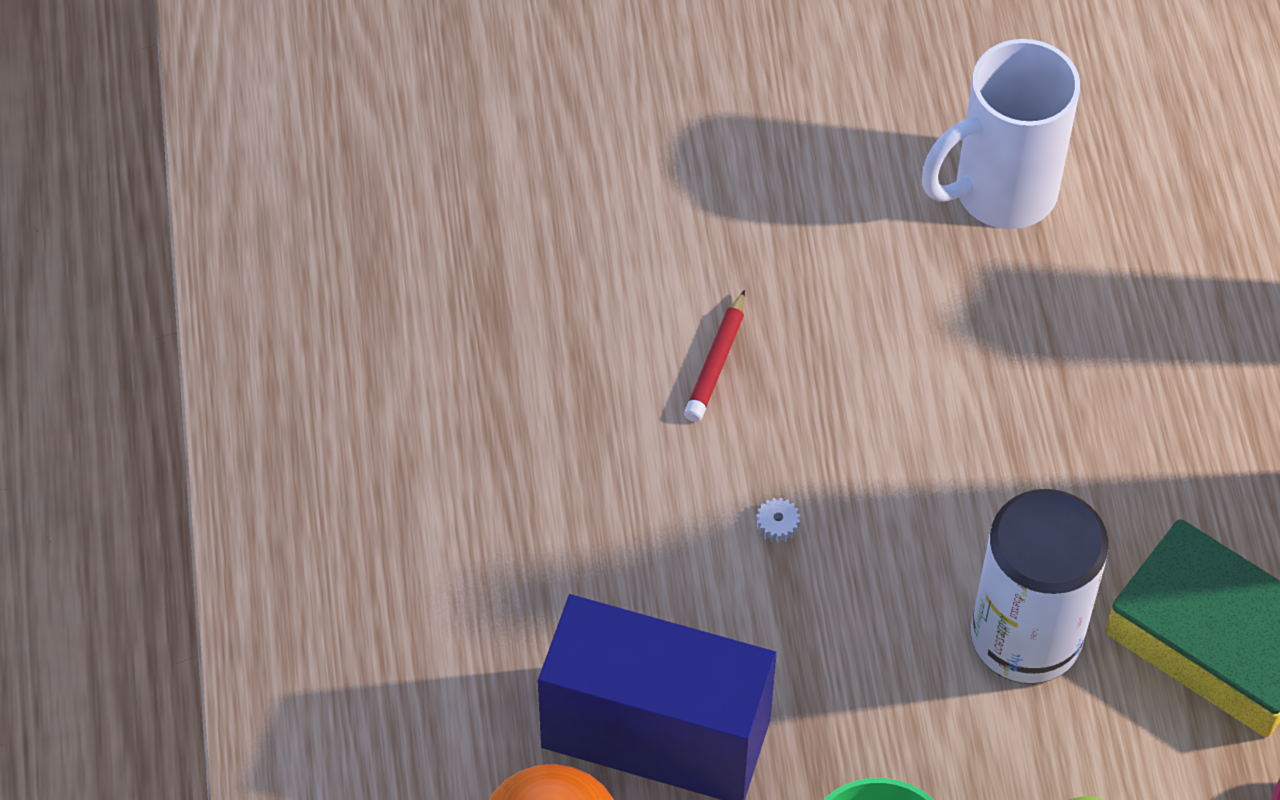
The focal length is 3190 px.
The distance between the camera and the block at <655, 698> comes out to 176 cm.
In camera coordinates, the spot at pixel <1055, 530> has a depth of 177 cm.
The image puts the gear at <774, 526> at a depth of 190 cm.
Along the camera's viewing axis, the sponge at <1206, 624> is 184 cm out.
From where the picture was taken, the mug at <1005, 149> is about 195 cm away.
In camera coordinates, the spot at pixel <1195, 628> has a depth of 184 cm.
